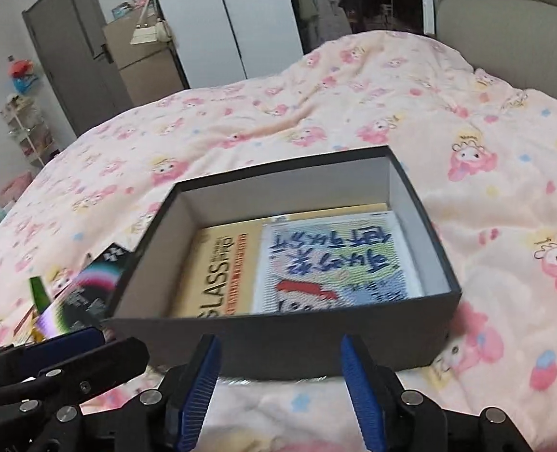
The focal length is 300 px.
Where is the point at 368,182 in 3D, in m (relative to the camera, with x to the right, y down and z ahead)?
(0.118, -0.059, 0.378)

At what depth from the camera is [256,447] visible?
18.7 centimetres

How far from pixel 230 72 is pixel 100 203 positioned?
147.2cm

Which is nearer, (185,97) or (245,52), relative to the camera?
(185,97)

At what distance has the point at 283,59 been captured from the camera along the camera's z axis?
1.63 metres

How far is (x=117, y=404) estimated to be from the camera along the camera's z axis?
0.807 ft

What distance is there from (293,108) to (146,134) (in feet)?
1.54

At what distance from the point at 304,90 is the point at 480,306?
0.79 m

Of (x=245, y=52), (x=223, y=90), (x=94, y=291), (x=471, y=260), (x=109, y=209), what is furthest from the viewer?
(x=245, y=52)

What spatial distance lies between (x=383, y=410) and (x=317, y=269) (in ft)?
0.78

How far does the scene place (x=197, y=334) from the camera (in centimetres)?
21.6

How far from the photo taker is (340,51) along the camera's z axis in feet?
2.84

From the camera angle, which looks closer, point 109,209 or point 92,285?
point 92,285

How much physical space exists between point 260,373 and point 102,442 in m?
0.21

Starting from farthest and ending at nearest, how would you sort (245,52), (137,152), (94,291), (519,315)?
1. (245,52)
2. (137,152)
3. (94,291)
4. (519,315)

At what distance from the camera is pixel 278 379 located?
24.9 centimetres

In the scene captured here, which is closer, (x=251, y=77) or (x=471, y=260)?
(x=471, y=260)

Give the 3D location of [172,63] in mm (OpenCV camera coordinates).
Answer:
(-697, -1107, 1684)

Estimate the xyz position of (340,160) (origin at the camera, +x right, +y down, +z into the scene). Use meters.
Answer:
(0.077, -0.083, 0.363)

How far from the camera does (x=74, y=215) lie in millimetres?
550

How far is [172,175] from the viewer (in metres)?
0.60

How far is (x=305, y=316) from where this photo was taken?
190 mm

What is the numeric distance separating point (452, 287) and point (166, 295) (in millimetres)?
301
